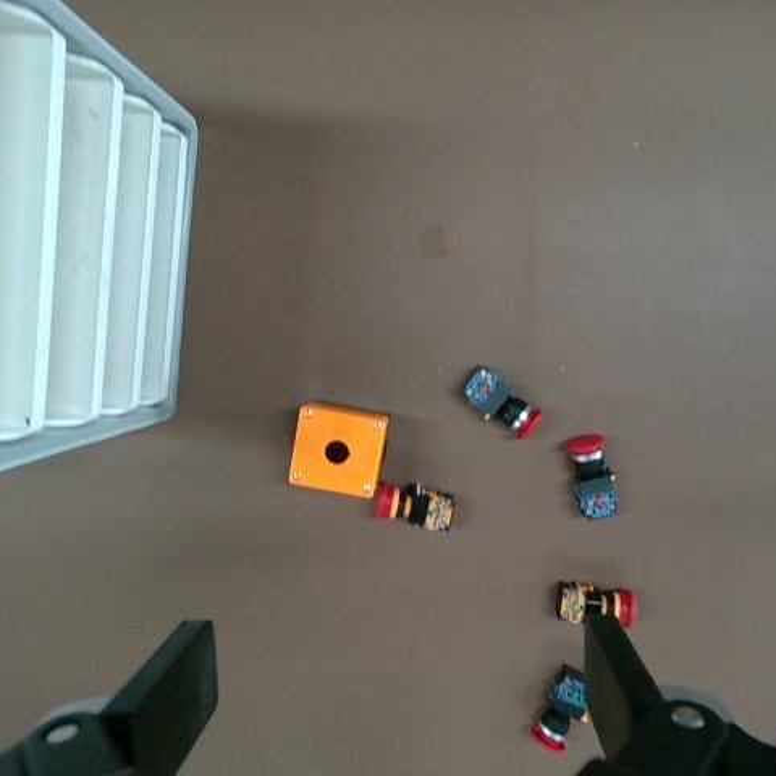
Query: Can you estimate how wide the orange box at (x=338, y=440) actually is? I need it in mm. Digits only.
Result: 78
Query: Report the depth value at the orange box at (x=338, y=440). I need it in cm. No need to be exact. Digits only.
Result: 57
